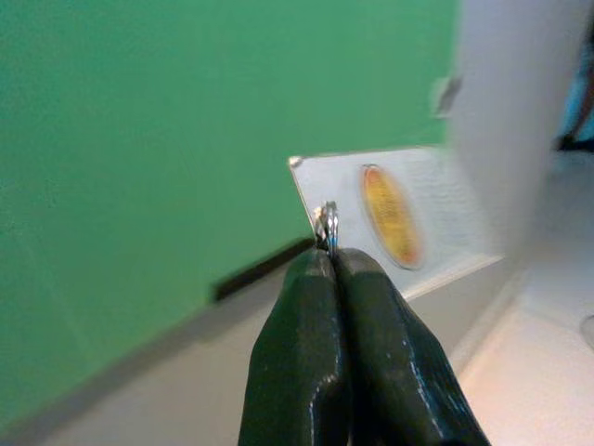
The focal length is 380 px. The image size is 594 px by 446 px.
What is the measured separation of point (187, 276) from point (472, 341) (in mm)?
788

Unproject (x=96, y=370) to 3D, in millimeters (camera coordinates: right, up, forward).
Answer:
(-133, -94, 241)

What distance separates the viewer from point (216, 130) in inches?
9.37

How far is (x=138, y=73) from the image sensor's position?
0.650 ft

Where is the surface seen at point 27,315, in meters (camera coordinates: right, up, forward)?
(-0.148, -0.049, 0.200)

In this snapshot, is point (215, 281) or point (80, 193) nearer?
point (80, 193)

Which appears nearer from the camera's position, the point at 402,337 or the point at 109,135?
the point at 402,337

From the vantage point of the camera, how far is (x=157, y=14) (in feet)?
0.639

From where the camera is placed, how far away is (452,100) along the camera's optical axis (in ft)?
1.376

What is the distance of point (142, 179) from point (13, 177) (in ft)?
0.199

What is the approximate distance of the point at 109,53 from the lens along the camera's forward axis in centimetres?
18.7

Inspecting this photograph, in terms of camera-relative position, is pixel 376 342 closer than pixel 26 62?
Yes

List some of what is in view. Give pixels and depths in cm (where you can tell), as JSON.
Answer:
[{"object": "key ring", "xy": [326, 226]}, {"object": "green board", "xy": [185, 129], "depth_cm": 22.4}]

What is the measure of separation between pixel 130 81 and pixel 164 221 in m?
0.084

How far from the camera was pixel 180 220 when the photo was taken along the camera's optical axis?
0.794ft

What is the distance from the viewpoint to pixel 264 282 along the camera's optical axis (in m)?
0.315

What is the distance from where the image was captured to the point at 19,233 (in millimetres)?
186

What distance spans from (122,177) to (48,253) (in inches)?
2.19
